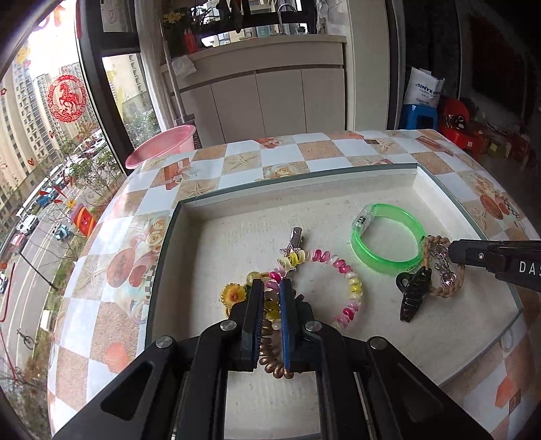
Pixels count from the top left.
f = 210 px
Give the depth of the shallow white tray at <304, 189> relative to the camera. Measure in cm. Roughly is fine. 22 centimeters from the camera.
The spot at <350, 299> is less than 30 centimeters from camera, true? yes
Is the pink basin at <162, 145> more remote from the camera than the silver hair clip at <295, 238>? yes
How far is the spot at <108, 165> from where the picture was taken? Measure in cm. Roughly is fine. Looks like 82 centimeters.
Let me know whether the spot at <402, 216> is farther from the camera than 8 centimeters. yes
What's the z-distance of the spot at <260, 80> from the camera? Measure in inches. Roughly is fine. Somewhere near 41 inches.
